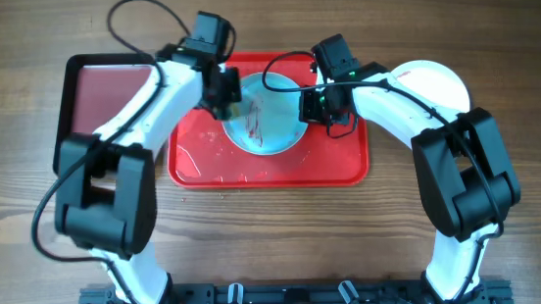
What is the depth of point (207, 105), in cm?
80.7
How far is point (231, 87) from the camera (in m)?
0.803
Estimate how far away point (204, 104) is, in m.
0.806
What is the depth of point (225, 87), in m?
0.792
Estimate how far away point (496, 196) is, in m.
0.499
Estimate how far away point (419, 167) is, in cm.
50.9
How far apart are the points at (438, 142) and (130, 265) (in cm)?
38.9
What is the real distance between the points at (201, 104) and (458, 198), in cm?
47.7
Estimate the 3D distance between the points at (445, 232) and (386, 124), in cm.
16.7
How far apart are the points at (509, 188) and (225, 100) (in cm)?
48.0
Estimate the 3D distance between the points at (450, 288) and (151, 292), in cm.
43.2
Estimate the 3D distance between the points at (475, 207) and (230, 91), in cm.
46.1
